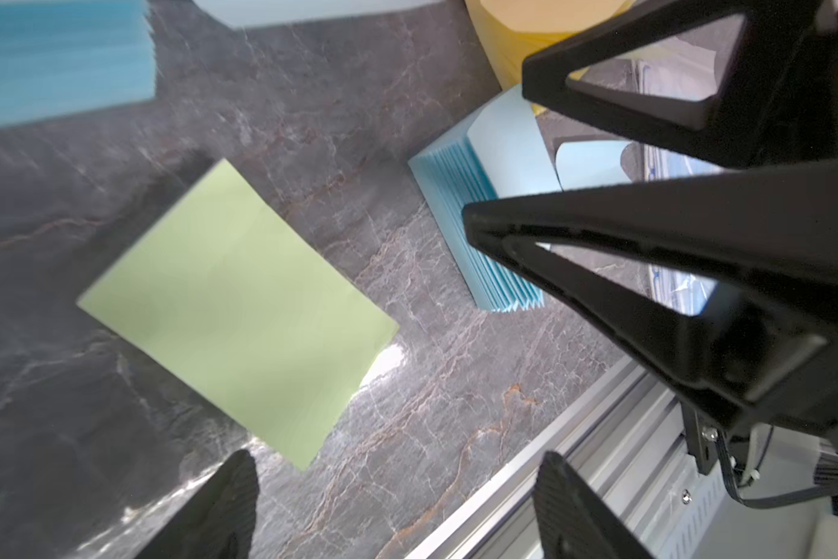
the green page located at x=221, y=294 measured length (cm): 8.3
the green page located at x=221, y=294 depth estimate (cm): 12.2
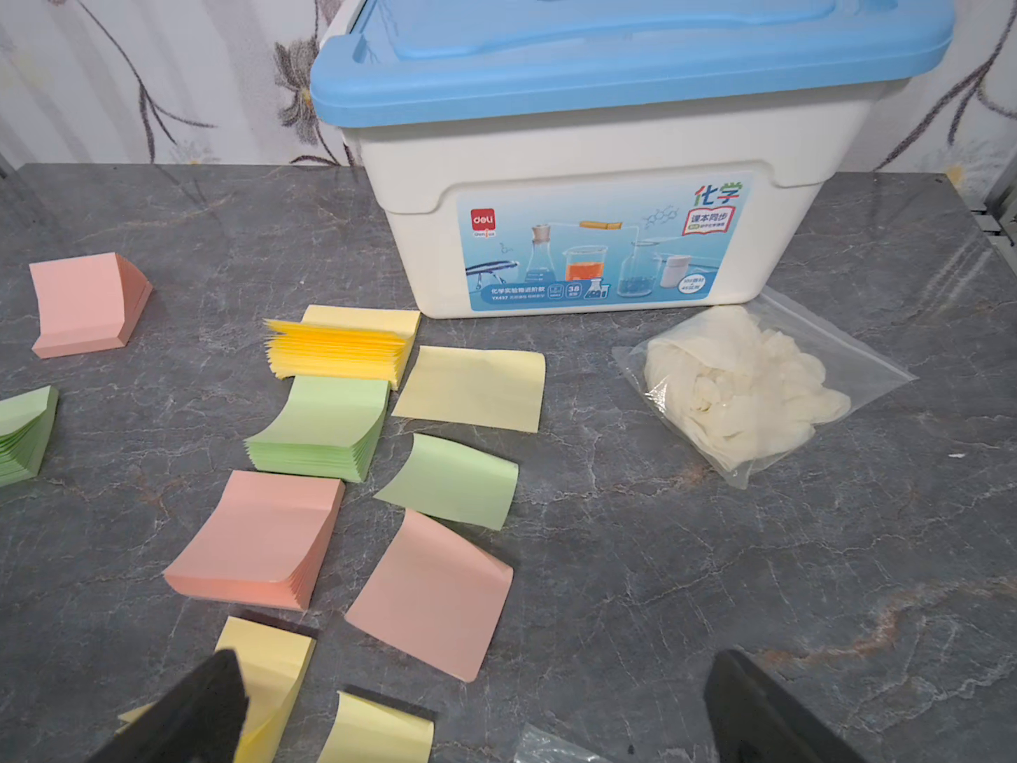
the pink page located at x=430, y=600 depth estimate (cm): 27.1
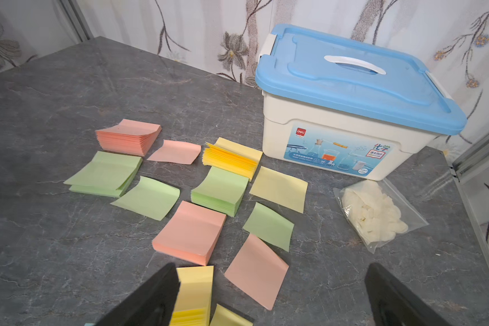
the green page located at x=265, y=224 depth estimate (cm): 33.2
